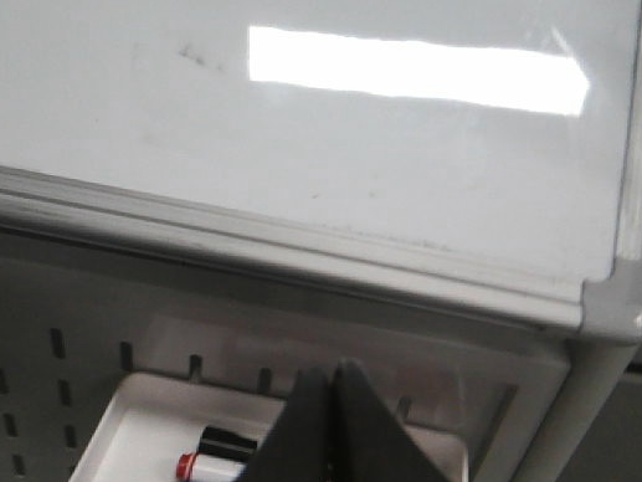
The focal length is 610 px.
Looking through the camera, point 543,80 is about 25.2 cm away.
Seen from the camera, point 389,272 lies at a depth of 23.5 cm.
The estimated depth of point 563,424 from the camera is 31.7 cm.
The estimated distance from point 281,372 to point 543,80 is 20.5 cm.
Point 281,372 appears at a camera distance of 34.7 cm.
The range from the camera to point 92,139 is 24.3 cm.
